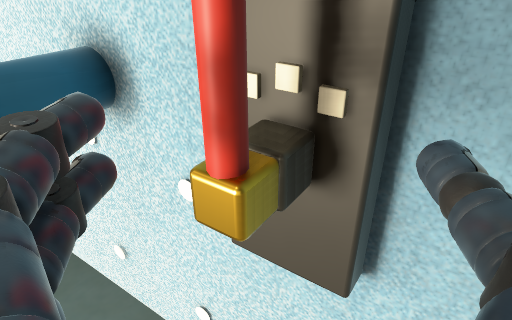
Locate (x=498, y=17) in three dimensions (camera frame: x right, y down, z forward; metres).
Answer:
(0.116, -0.068, 0.168)

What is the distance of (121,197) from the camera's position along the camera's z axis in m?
0.47

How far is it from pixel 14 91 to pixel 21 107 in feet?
0.04

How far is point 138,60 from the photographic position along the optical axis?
33.3 cm

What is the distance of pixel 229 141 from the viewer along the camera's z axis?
0.526 feet

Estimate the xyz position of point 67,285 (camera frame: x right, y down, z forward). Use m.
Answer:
(-1.137, 0.757, 2.116)

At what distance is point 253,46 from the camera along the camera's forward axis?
0.21 m

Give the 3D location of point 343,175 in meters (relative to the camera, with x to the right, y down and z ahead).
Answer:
(0.054, 0.010, 0.215)

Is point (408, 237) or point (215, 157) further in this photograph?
point (408, 237)

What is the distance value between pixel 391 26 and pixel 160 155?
0.28 meters

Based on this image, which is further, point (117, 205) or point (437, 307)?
point (117, 205)

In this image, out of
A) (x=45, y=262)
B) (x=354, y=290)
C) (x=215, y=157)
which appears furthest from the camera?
(x=354, y=290)

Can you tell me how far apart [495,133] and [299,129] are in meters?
0.10

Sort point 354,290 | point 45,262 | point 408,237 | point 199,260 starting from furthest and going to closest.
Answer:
1. point 199,260
2. point 354,290
3. point 408,237
4. point 45,262

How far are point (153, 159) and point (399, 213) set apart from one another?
0.856 ft

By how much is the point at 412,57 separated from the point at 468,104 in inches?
1.55

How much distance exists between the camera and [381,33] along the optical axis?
169 millimetres

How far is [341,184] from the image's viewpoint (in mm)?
219

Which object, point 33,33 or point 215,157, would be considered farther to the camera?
point 33,33

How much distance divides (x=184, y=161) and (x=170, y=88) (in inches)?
2.98

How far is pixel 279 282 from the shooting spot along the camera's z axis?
34.9 cm

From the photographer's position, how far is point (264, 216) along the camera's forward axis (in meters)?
0.19

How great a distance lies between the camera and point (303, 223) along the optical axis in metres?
0.25
